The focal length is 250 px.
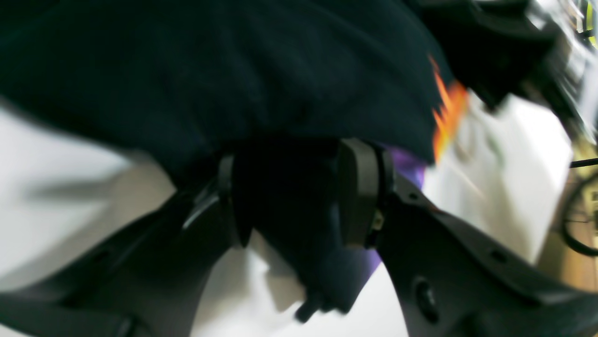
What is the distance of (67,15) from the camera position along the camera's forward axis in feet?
0.307

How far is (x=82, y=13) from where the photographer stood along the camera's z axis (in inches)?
3.76

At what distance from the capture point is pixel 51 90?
87mm

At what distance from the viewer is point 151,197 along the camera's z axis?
0.103 m

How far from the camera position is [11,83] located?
0.085m

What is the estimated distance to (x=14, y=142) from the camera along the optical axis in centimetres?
8.8
